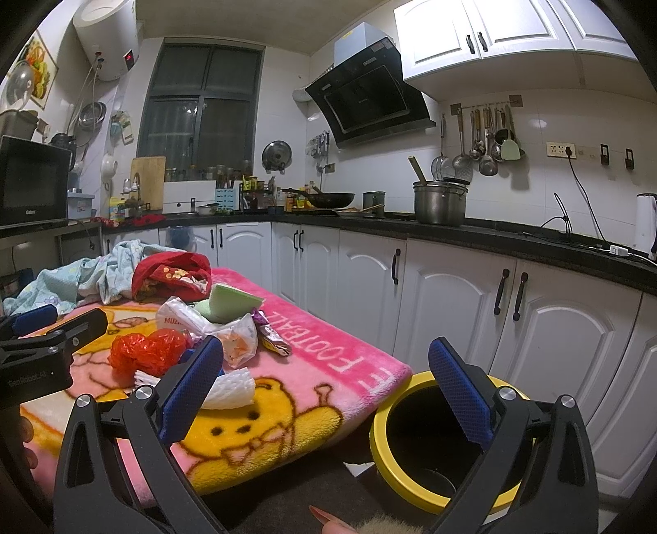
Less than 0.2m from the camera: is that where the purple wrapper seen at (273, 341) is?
No.

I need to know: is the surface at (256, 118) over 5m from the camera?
No.

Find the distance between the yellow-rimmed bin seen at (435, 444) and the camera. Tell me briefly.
Looks like 0.382m.

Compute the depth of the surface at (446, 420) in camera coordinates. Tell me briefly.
0.370m.

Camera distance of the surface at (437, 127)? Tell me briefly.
1.171m from the camera.

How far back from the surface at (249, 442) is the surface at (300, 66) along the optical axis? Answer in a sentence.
The surface at (300, 66) is farther by 1.954m.

